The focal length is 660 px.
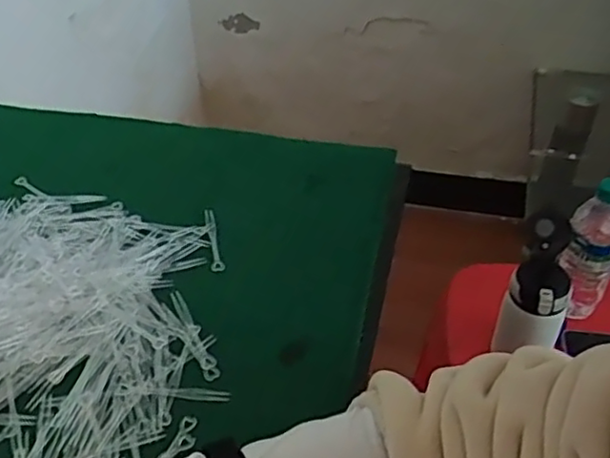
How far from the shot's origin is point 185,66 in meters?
1.662

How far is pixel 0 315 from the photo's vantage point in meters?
0.535

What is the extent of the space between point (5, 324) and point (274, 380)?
22.4 centimetres

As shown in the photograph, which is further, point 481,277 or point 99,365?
point 481,277

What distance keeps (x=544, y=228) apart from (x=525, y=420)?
20.29 inches

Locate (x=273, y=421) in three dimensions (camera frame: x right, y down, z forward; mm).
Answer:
(-24, 145, 500)

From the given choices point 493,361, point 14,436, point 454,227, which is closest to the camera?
point 493,361

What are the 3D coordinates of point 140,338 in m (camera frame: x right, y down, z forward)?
(-0.134, 0.089, 0.534)

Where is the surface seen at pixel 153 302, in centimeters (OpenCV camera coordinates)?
(-12.9, 6.3, 56.3)

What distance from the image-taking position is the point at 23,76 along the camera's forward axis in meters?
1.305

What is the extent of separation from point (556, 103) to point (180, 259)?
3.720ft

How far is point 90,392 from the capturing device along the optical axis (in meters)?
0.504

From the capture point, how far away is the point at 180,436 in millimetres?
481

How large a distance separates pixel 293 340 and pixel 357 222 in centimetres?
14.9

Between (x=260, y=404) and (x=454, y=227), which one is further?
(x=454, y=227)

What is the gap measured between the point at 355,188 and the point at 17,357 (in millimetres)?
355

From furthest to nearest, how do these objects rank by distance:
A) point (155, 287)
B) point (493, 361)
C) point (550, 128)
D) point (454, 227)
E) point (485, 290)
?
1. point (454, 227)
2. point (550, 128)
3. point (485, 290)
4. point (155, 287)
5. point (493, 361)

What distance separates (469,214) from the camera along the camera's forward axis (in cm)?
177.2

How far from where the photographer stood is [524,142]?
1634 millimetres

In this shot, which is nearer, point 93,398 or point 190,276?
point 93,398

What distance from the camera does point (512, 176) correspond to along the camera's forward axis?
1671mm

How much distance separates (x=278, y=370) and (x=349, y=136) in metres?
1.349

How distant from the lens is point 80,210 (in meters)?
0.664
